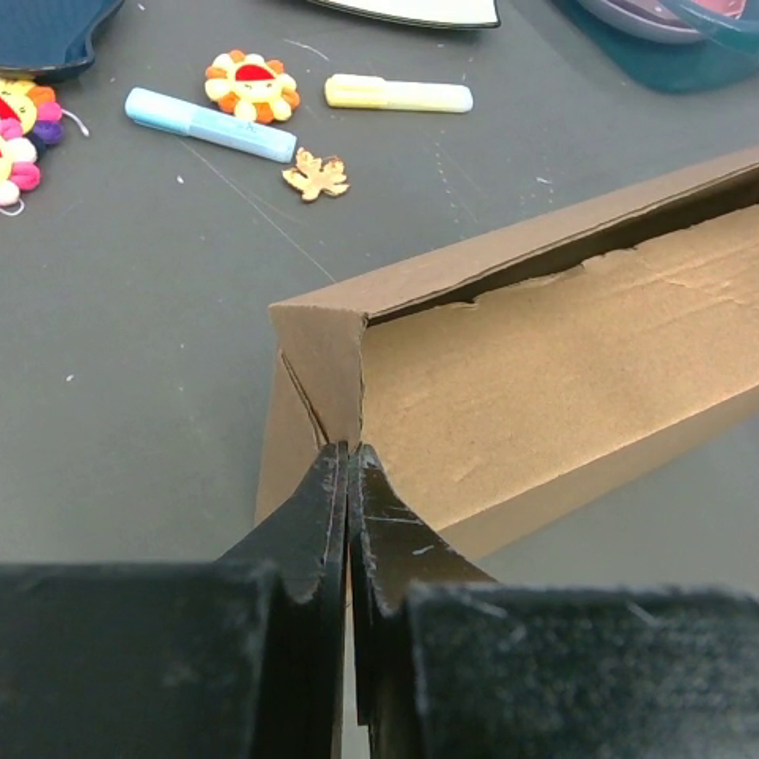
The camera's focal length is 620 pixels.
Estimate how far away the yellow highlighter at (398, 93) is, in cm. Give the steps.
True span ≈ 11.9 cm
Edge pixels: (324, 90), (471, 96)
Span in pixels = √((471 - 324)² + (96 - 90)²) = 147 px
Distance from the camera = focal length × true span / span in pixels = 620 × 11.9 / 147 = 50.2 cm
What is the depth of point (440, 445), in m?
0.161
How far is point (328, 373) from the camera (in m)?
0.145
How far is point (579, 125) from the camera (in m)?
0.518
